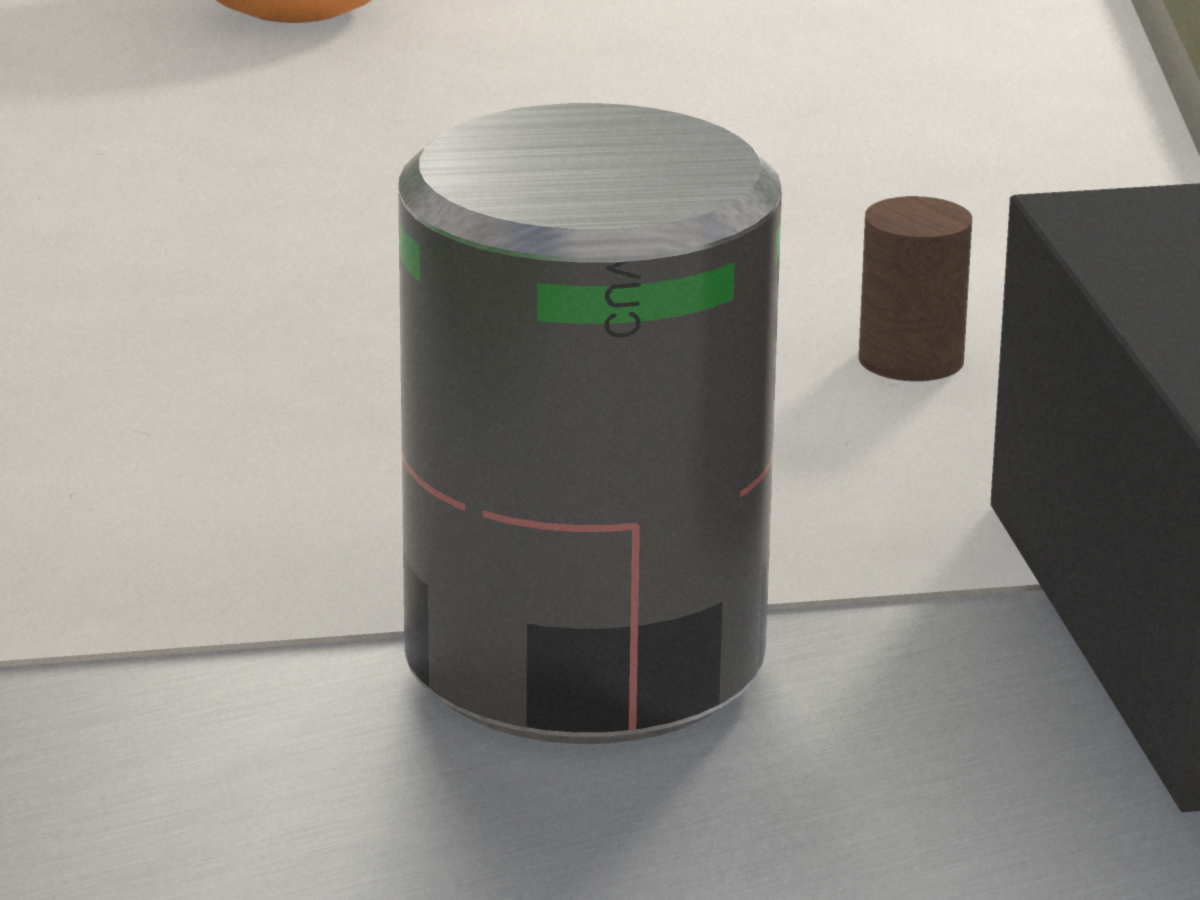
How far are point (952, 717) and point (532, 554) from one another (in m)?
0.097

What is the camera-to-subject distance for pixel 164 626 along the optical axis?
782 millimetres

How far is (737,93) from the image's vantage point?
3.512 feet

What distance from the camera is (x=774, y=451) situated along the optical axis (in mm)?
860

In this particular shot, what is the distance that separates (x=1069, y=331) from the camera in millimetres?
767

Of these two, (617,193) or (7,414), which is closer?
(617,193)

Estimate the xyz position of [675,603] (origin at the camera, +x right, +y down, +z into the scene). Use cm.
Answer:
(1.5, 3.0, 72.7)

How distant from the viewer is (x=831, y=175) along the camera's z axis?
101.4 centimetres

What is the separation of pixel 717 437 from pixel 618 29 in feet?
1.378

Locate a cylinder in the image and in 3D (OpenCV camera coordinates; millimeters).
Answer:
[914,288], at (74, -38, 885)

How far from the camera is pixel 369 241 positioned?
3.181 ft

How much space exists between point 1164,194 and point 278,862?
9.67 inches

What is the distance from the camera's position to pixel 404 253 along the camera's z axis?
0.718m

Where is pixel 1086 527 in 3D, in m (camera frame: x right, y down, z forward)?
(0.099, 0.016, 0.765)

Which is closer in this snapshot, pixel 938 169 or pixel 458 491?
pixel 458 491

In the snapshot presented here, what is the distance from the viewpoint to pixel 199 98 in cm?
106.2

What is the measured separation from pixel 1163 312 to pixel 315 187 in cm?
32.1

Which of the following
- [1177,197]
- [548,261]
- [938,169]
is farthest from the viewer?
[938,169]
